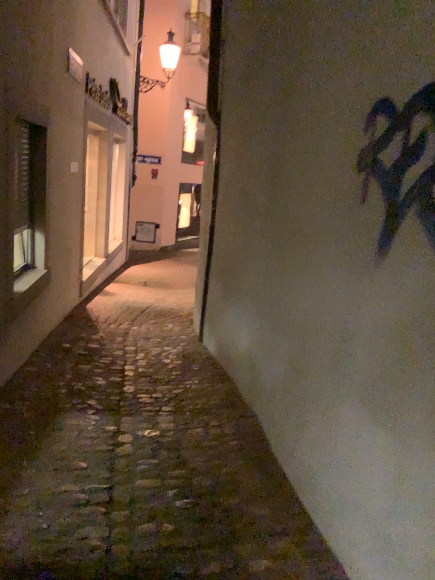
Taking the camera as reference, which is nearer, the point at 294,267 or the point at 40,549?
the point at 40,549

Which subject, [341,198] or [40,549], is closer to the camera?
[40,549]

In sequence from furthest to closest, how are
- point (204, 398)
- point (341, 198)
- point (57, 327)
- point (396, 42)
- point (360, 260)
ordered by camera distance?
point (57, 327)
point (204, 398)
point (341, 198)
point (360, 260)
point (396, 42)

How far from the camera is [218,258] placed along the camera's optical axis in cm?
459

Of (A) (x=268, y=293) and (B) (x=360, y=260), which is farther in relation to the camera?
(A) (x=268, y=293)

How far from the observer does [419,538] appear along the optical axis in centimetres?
147

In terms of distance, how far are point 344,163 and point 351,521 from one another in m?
1.42

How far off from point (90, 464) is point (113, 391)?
38.2 inches

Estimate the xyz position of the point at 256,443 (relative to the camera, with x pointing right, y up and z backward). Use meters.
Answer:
(0.21, -0.84, -2.77)

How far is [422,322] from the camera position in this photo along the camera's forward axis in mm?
1545

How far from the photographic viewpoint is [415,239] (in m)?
1.59

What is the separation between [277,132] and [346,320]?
1.39 metres

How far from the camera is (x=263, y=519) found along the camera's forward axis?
2.11 m

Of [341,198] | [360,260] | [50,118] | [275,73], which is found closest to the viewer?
[360,260]

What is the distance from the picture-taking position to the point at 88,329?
478 centimetres

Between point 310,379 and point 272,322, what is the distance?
26.2 inches

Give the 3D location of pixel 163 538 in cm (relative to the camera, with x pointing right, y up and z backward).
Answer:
(-21, -96, -196)

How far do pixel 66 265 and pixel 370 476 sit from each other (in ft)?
12.5

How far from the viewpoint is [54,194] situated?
4219 mm

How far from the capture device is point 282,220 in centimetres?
288

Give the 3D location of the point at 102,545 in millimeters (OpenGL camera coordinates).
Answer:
(-431, -955, -1901)

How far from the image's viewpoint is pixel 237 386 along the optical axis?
12.0ft

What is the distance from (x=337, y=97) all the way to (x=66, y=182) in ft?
10.00
